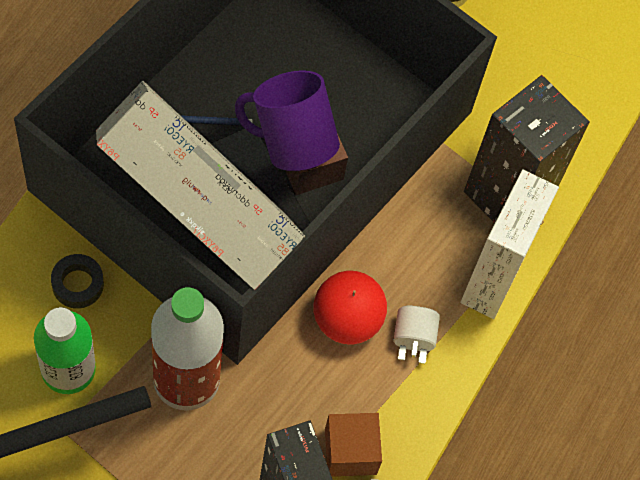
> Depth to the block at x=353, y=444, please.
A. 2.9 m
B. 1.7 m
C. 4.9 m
B
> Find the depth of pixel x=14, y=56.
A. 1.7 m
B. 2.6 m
B
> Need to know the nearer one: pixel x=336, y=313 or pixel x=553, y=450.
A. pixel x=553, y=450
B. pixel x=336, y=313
B
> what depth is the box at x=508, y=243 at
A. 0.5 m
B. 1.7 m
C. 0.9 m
B
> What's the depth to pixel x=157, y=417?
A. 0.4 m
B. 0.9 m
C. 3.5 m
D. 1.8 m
D
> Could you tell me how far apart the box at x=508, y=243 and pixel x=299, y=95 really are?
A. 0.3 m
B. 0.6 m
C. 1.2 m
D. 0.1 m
A
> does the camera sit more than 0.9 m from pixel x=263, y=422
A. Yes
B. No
A
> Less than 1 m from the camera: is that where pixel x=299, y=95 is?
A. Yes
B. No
B
